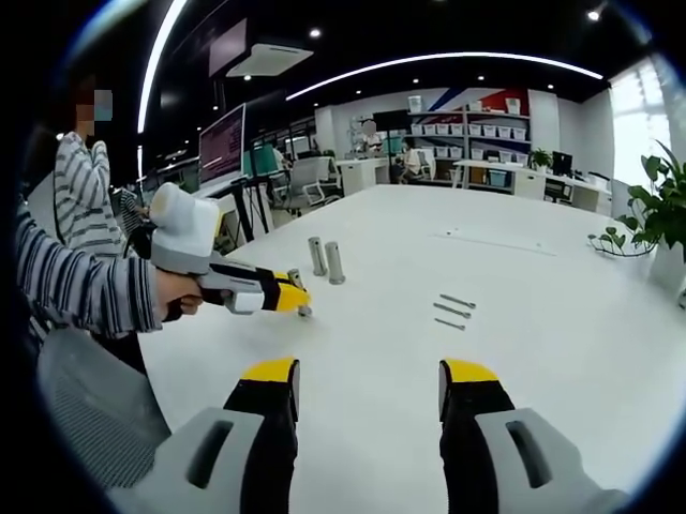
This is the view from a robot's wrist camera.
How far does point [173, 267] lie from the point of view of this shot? about 14.6 cm
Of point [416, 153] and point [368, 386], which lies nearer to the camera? point [368, 386]
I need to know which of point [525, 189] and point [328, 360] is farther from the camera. point [525, 189]
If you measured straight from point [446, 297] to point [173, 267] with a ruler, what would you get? about 31.9 cm
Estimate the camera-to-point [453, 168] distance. about 449.6 cm
